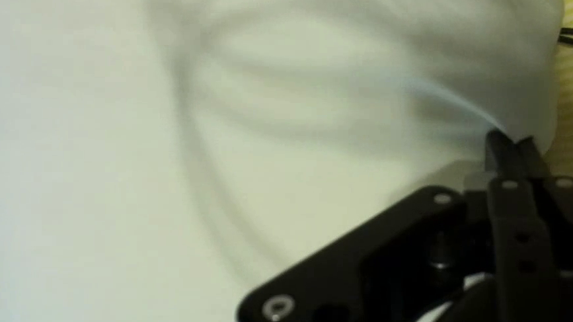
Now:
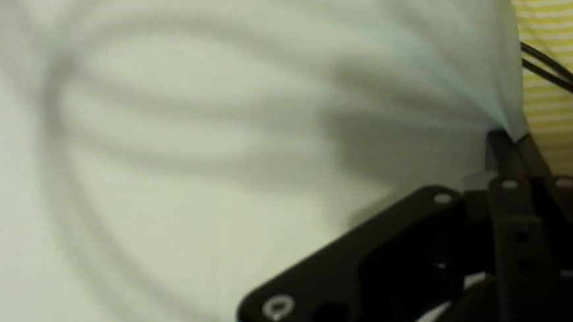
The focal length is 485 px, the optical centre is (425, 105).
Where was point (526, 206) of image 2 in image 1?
on the gripper
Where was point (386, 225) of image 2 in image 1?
on the gripper
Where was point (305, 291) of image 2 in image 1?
on the gripper
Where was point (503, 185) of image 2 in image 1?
on the gripper
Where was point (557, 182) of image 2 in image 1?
on the gripper
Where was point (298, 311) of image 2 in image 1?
on the gripper
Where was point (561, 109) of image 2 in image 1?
out of view
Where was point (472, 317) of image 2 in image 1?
on the gripper
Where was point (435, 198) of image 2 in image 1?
on the gripper
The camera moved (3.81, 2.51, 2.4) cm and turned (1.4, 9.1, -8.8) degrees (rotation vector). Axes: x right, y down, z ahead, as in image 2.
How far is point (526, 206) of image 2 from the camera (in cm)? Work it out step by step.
Same point in image 1: it moves with the camera, so can't triangulate
Depth ~ 11.8 cm
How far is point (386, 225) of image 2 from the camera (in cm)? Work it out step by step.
Same point in image 1: it moves with the camera, so can't triangulate
Depth ~ 11.0 cm
